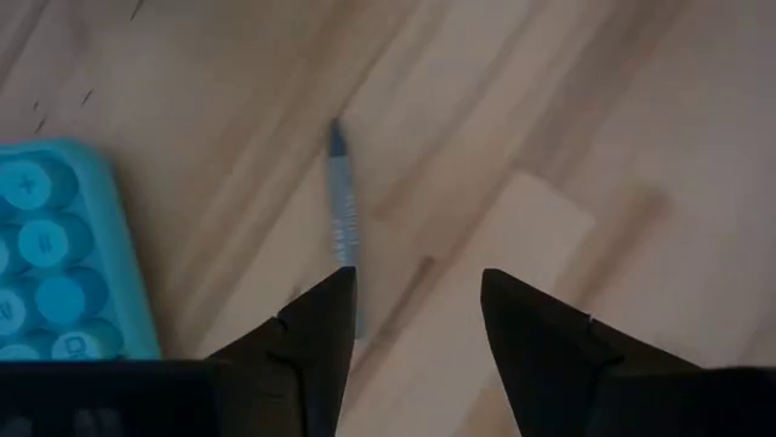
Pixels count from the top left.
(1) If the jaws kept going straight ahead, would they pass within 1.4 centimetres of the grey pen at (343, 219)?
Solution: nope
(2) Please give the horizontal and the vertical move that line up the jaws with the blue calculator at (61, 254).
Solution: 11.8 centimetres to the left and 0.2 centimetres up
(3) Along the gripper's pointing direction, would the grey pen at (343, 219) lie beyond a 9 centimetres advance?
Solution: nope
